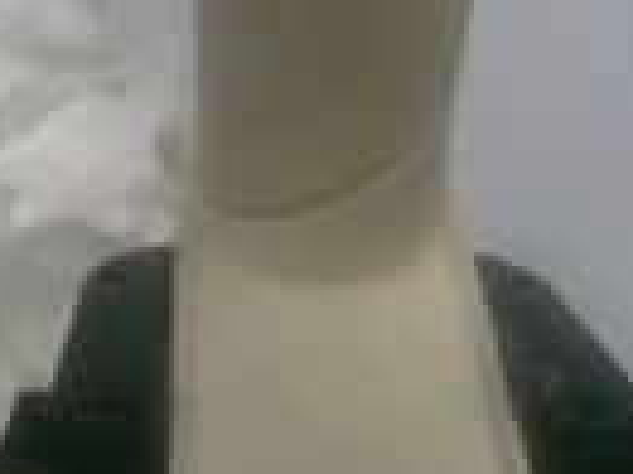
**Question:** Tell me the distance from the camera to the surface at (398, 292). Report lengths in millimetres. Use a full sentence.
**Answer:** Measured from the camera, the surface at (398, 292) is 97 millimetres away.

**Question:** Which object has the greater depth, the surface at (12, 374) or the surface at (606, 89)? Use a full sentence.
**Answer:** Out of the surface at (12, 374) and the surface at (606, 89), the one further from the camera is the surface at (606, 89).

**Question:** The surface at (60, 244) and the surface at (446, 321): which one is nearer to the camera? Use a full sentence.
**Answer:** Of the surface at (60, 244) and the surface at (446, 321), the shallower in depth is the surface at (446, 321).

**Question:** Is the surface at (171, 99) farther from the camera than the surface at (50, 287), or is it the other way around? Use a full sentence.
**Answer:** In terms of distance to the camera, between the surface at (171, 99) and the surface at (50, 287) the larger belongs to the surface at (171, 99).

